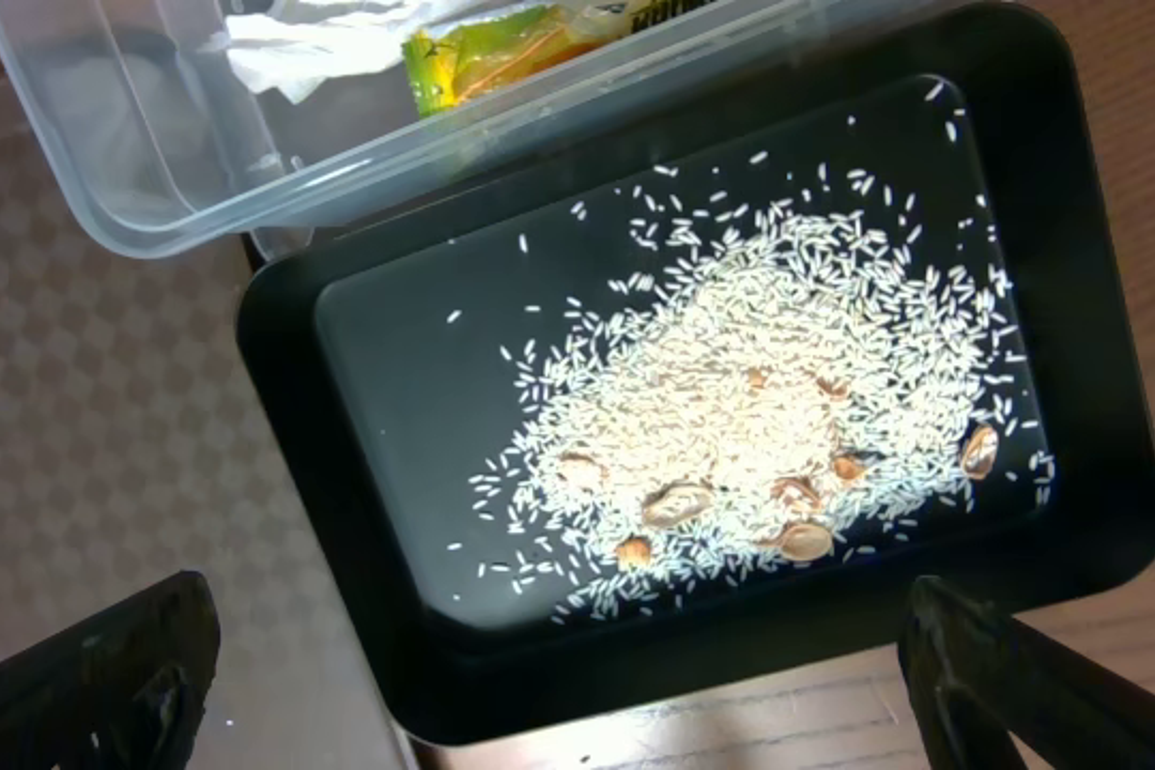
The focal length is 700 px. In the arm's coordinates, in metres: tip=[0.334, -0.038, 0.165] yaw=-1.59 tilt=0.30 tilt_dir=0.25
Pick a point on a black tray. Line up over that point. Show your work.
Black tray: pixel (486, 674)
Spot straight below the gripper: (589, 410)
Gap right in the picture ≈ -0.042 m
Gap up in the picture ≈ -0.113 m
Picture right, in the arm's axes = (cos(yaw), sin(yaw)) = (cos(-1.59), sin(-1.59)) = (-0.019, -1.000)
Picture up, in the arm's axes = (-sin(yaw), cos(yaw)) = (1.000, -0.019)
Move = gap right × picture right + gap up × picture up = -0.042 × (-0.019, -1.000) + (-0.113) × (1.000, -0.019) = (-0.112, 0.044) m
Target = tip + move = (0.334, -0.038) + (-0.112, 0.044) = (0.222, 0.006) m
Distance to move = √((-0.112)² + 0.044²) = 0.120 m
Already lined up (within 0.02 m)? 0.120 ≥ 0.02, so no
